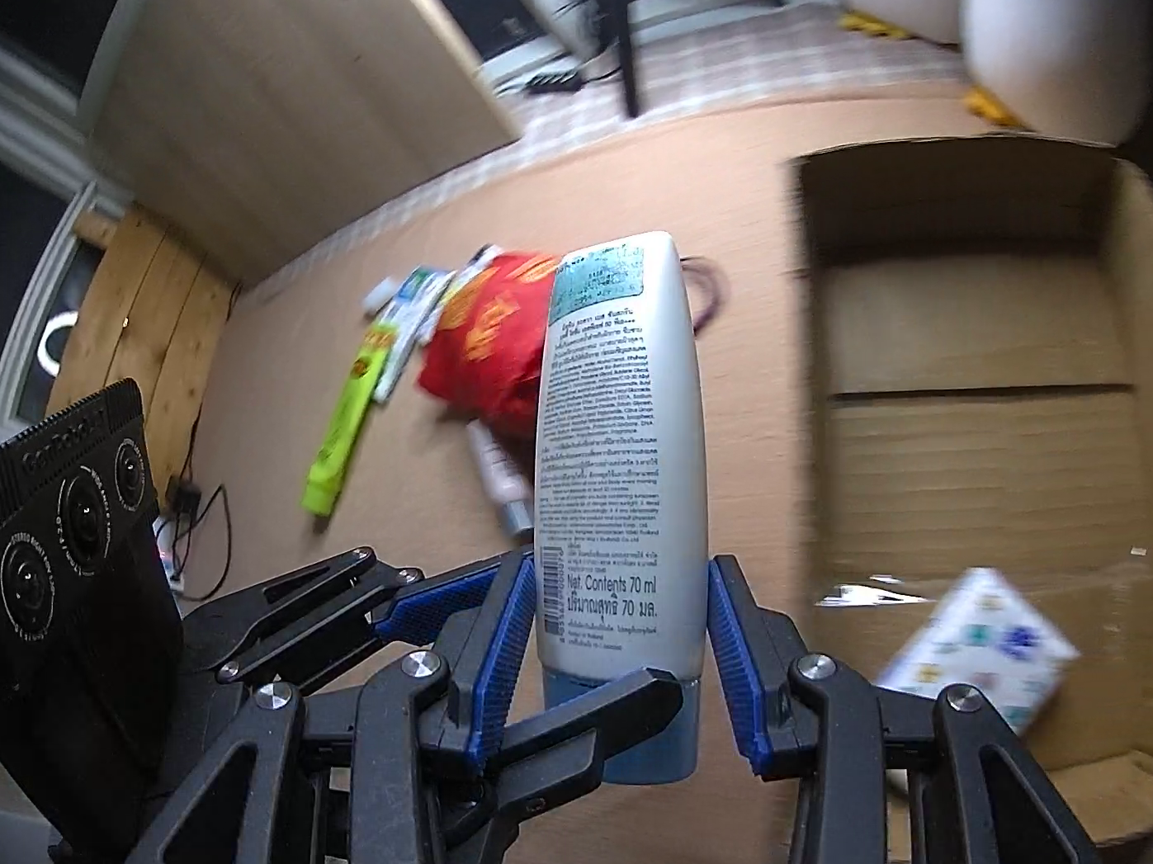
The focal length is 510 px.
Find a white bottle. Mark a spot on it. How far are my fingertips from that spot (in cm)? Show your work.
Where the fingertips would meet: pixel (621, 578), depth ≈ 12.9 cm
White bottle: pixel (621, 436), depth ≈ 11.0 cm
Ahead = object depth − fingertip depth = 11.0 − 12.9 = -1.9 cm
Right of the fingertips ≈ 0.0 cm
Down from the fingertips ≈ -3.7 cm
Straight-line distance = √(ahead² + right² + down²) = √((-1.9)² + 0.0² + (-3.7)²) = 4.2 cm
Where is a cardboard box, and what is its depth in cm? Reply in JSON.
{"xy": [1019, 395], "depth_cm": 16.6}
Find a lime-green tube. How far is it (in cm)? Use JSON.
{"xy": [327, 469], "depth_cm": 33.2}
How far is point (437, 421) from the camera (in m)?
0.318
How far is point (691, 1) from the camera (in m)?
0.340
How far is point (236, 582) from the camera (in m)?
0.407
